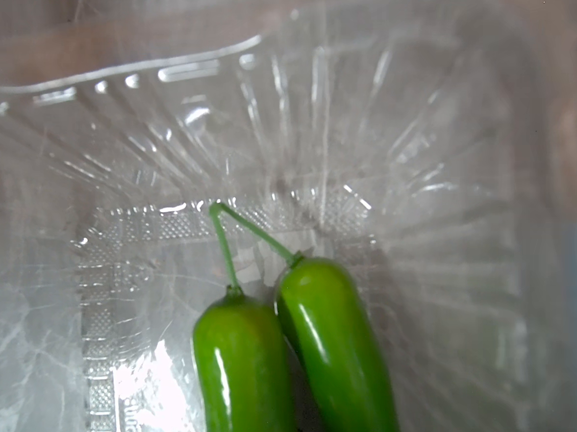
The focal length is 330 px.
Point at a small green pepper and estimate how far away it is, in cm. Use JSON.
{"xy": [323, 318], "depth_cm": 8.1}
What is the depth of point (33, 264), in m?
0.117
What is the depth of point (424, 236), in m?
0.095
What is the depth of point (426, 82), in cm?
9.5
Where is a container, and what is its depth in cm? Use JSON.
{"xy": [467, 132], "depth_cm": 9.3}
